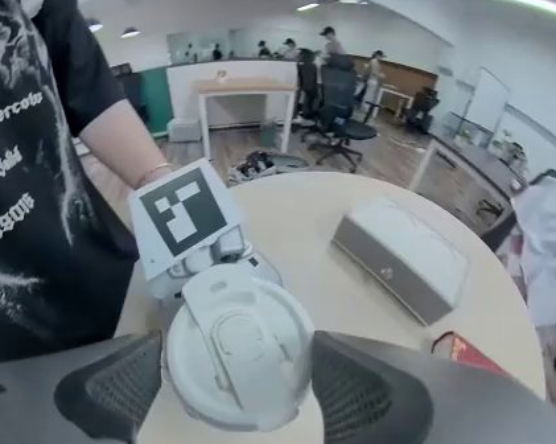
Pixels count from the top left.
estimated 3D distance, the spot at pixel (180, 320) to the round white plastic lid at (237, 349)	33 millimeters
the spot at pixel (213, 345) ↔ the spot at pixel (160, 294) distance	96 millimeters
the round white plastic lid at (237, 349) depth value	81 millimeters
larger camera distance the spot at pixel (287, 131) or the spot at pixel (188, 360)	The spot at pixel (287, 131)
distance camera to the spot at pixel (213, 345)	81 millimeters
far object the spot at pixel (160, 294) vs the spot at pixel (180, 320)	The spot at pixel (160, 294)
